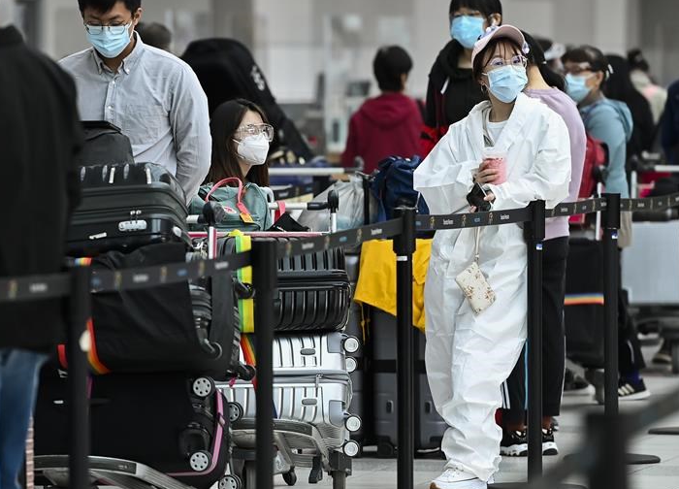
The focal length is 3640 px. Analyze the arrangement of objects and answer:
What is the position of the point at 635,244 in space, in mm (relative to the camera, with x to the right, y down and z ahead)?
(1562, 2, 19198)

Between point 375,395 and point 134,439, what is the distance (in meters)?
3.75

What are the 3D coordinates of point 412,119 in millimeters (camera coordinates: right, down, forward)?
(422, -718, 20941)

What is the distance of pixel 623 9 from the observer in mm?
53541

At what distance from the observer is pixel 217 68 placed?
1660cm

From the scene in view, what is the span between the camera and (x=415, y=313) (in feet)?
45.5

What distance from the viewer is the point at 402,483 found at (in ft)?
35.0

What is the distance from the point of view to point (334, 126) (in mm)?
31448

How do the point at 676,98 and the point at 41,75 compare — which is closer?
the point at 41,75

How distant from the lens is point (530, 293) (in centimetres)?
1221

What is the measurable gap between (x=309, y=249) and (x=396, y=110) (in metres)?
11.2

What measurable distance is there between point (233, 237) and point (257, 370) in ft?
8.60

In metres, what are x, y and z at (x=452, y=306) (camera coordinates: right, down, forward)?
(0.38, 0.21, 12.40)

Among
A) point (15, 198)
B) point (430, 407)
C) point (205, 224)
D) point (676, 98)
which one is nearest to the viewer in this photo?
point (15, 198)

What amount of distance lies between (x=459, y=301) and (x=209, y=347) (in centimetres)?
226

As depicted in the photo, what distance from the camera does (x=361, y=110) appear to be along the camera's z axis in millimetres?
21280

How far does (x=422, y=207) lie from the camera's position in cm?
1391

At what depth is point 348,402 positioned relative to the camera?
41.4 ft

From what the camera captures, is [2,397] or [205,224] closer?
[2,397]

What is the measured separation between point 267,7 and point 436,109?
27107 millimetres

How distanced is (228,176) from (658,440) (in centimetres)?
294

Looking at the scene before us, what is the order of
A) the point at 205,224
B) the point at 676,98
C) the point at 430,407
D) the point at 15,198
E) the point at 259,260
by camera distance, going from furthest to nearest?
the point at 676,98
the point at 430,407
the point at 205,224
the point at 259,260
the point at 15,198

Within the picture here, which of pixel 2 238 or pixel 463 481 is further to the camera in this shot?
pixel 463 481
